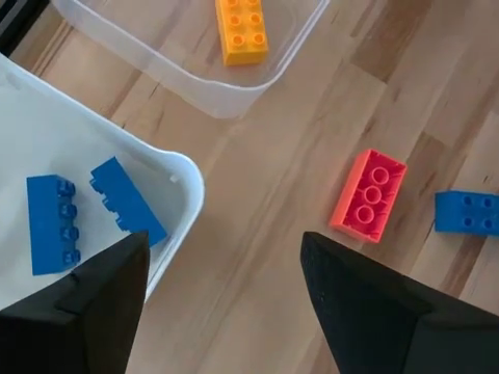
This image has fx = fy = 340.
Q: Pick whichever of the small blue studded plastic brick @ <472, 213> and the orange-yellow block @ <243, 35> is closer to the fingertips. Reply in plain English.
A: It would be the orange-yellow block.
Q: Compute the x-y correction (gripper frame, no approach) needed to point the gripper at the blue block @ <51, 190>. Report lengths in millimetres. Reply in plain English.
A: It's 109 millimeters left and 20 millimeters down.
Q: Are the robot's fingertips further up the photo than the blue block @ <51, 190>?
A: No.
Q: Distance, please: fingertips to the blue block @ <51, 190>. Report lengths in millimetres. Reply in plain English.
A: It's 156 millimeters.
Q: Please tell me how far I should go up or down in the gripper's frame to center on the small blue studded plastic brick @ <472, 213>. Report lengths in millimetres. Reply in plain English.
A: Shift 47 millimeters down.
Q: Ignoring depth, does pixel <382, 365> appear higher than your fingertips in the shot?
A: No.
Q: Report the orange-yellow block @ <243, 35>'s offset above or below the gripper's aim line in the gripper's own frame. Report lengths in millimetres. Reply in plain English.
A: Move 79 millimeters up.
